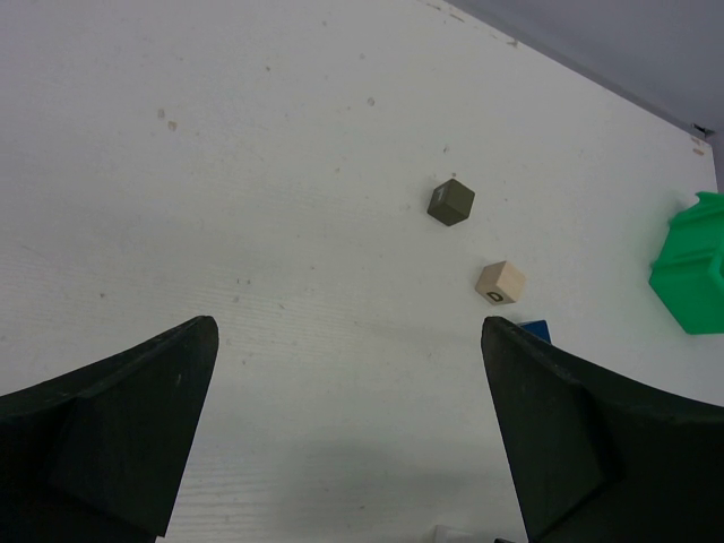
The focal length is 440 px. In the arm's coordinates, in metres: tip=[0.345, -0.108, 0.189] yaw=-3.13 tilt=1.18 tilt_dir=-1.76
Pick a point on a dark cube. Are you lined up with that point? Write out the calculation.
Dark cube: pixel (450, 204)
Going straight down, the gripper lands at: (235, 378)
Offset right in the image ≈ 0.173 m
Offset up in the image ≈ 0.158 m
Image right, in the arm's axes = (cos(yaw), sin(yaw)) = (cos(-3.13), sin(-3.13)) = (-1.000, -0.012)
Image up, in the arm's axes = (-sin(yaw), cos(yaw)) = (0.012, -1.000)
Move = offset right × image right + offset up × image up = 0.173 × (-1.000, -0.012) + 0.158 × (0.012, -1.000) = (-0.171, -0.160) m
Target = tip + move = (0.345, -0.108) + (-0.171, -0.160) = (0.174, -0.268) m
Length of the move = √((-0.171)² + (-0.160)²) = 0.234 m
Lined up (within 0.02 m)? 0.234 ≥ 0.02, so no
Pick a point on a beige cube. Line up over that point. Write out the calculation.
Beige cube: pixel (501, 282)
Going straight down, the gripper lands at: (235, 378)
Offset right in the image ≈ 0.230 m
Offset up in the image ≈ 0.092 m
Image right, in the arm's axes = (cos(yaw), sin(yaw)) = (cos(-3.13), sin(-3.13)) = (-1.000, -0.012)
Image up, in the arm's axes = (-sin(yaw), cos(yaw)) = (0.012, -1.000)
Move = offset right × image right + offset up × image up = 0.230 × (-1.000, -0.012) + 0.092 × (0.012, -1.000) = (-0.229, -0.095) m
Target = tip + move = (0.345, -0.108) + (-0.229, -0.095) = (0.116, -0.203) m
Length of the move = √((-0.229)² + (-0.095)²) = 0.248 m
Lined up to begin with (within 0.02 m)? 0.248 ≥ 0.02, so no
